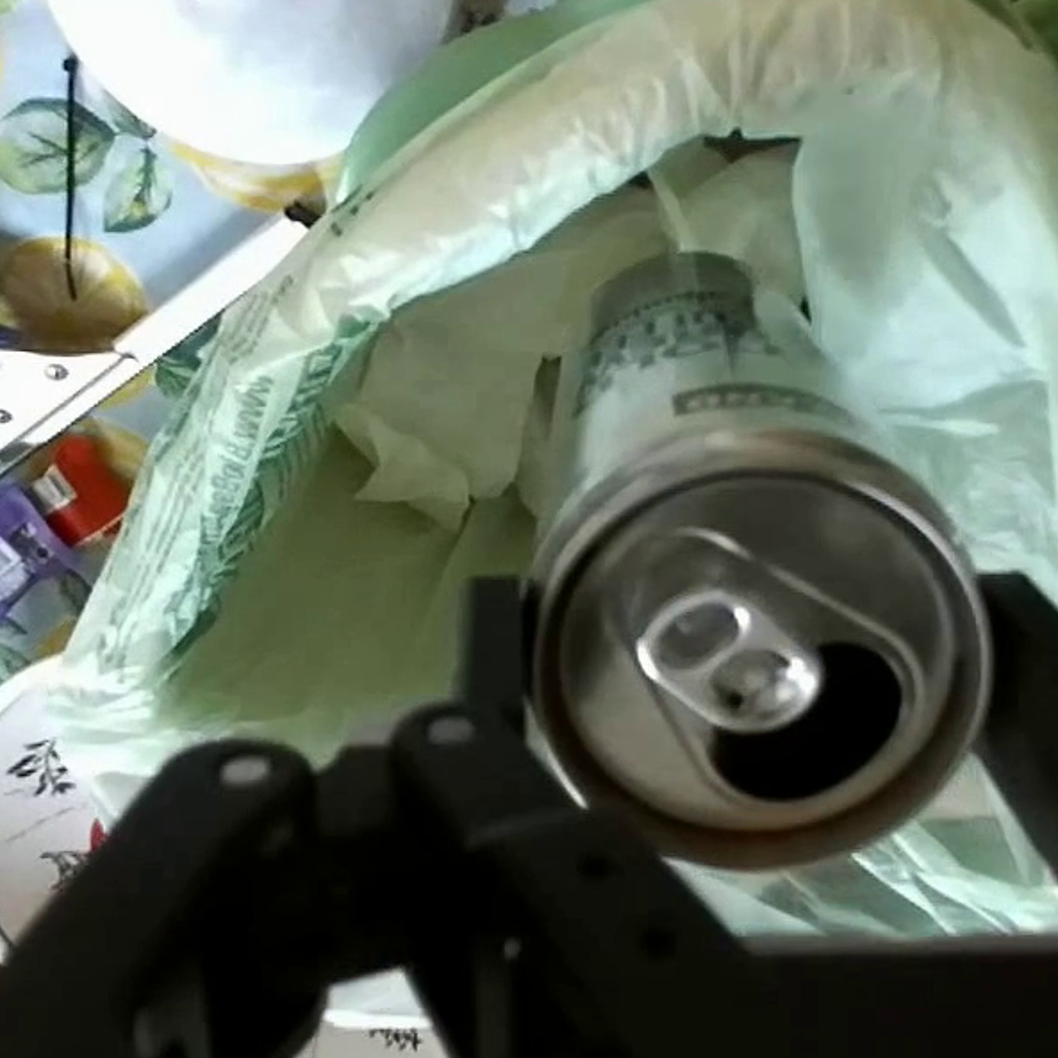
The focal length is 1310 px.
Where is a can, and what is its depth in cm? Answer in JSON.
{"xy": [762, 619], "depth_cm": 14.5}
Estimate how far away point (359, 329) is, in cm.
28.9
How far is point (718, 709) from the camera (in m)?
0.15
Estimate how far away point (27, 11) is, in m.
0.48
